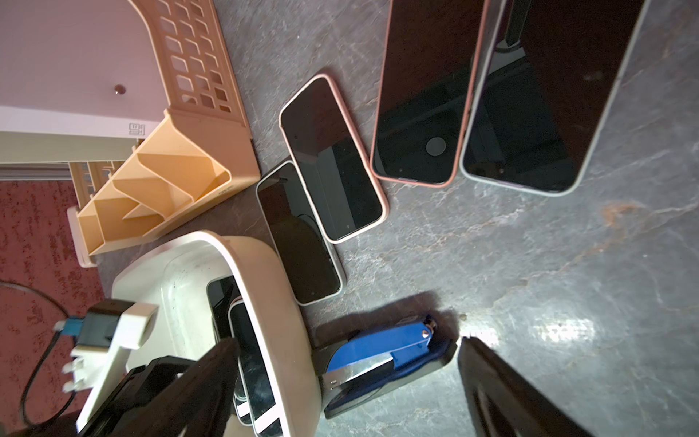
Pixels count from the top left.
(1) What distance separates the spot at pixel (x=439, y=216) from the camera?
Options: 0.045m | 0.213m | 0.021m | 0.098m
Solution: 0.213m
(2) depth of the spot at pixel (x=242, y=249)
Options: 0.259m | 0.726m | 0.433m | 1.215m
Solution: 0.259m
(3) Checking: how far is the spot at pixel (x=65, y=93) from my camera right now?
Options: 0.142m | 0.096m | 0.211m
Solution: 0.211m
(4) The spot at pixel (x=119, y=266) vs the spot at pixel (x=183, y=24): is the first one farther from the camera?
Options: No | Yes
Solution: Yes
